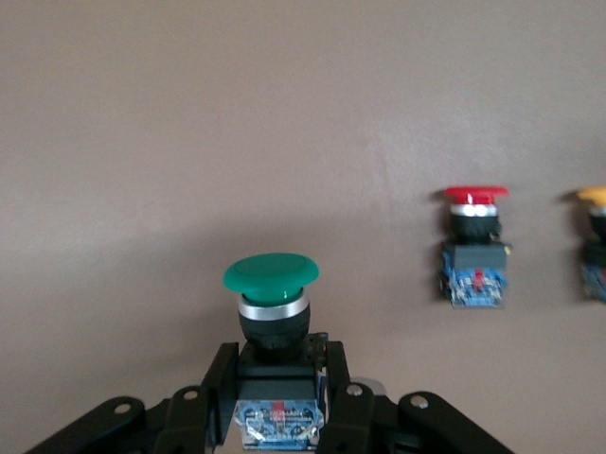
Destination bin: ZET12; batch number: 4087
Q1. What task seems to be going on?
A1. The gripper seems to be picking up or placing a push button.

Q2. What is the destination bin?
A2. Bin ZET12.

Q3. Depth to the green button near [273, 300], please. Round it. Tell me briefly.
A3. Depth: 5in.

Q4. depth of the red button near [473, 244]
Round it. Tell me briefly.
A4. The depth is 9in.

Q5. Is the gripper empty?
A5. No, there is a green-capped button between its jaws.

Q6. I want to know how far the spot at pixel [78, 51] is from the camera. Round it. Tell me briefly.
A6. 11in, roughly.

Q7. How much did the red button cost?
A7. Can't tell from the photo.

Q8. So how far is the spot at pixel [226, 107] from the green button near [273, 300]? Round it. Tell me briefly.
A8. Estimated: 7in.

